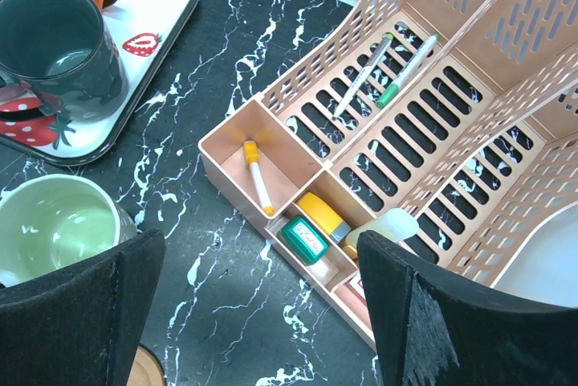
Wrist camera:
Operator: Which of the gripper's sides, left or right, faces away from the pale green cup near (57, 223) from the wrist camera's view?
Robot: right
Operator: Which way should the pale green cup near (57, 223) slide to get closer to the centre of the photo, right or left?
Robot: right
